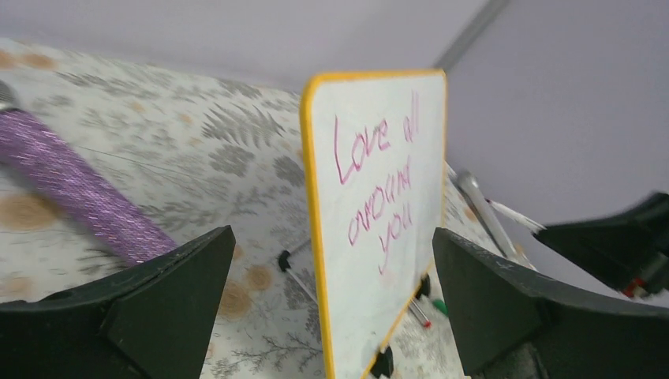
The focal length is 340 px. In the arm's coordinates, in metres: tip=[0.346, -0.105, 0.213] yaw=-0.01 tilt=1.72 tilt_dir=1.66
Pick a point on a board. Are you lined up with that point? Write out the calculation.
Board: pixel (372, 114)
Going straight down, the gripper lands: below the image
Gap right in the image ≈ 0.038 m
Gap up in the image ≈ 0.158 m
Image right, in the arm's axes = (cos(yaw), sin(yaw)) = (cos(-0.01), sin(-0.01)) = (1.000, -0.010)
Image up, in the arm's axes = (-sin(yaw), cos(yaw)) = (0.010, 1.000)
Move = gap right × image right + gap up × image up = 0.038 × (1.000, -0.010) + 0.158 × (0.010, 1.000) = (0.040, 0.158) m
Target = tip + move = (0.346, -0.105) + (0.040, 0.158) = (0.386, 0.053) m
Distance to move = √(0.040² + 0.158²) = 0.163 m
Lined up (within 0.02 m)? 0.163 ≥ 0.02, so no
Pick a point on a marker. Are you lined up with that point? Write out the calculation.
Marker: pixel (414, 308)
Going straight down, the gripper lands: below the image
Gap right in the image ≈ 0.250 m
Gap up in the image ≈ 0.150 m
Image right, in the arm's axes = (cos(yaw), sin(yaw)) = (cos(-0.01), sin(-0.01)) = (1.000, -0.010)
Image up, in the arm's axes = (-sin(yaw), cos(yaw)) = (0.010, 1.000)
Move = gap right × image right + gap up × image up = 0.250 × (1.000, -0.010) + 0.150 × (0.010, 1.000) = (0.252, 0.147) m
Target = tip + move = (0.346, -0.105) + (0.252, 0.147) = (0.598, 0.042) m
Distance to move = √(0.252² + 0.147²) = 0.292 m
Lined up (within 0.02 m)? 0.292 ≥ 0.02, so no
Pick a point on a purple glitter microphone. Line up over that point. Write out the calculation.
Purple glitter microphone: pixel (35, 153)
Going straight down, the gripper lands: below the image
Gap right in the image ≈ -0.185 m
Gap up in the image ≈ 0.125 m
Image right, in the arm's axes = (cos(yaw), sin(yaw)) = (cos(-0.01), sin(-0.01)) = (1.000, -0.010)
Image up, in the arm's axes = (-sin(yaw), cos(yaw)) = (0.010, 1.000)
Move = gap right × image right + gap up × image up = -0.185 × (1.000, -0.010) + 0.125 × (0.010, 1.000) = (-0.184, 0.127) m
Target = tip + move = (0.346, -0.105) + (-0.184, 0.127) = (0.162, 0.022) m
Distance to move = √((-0.184)² + 0.127²) = 0.224 m
Lined up to begin with (within 0.02 m)? 0.224 ≥ 0.02, so no
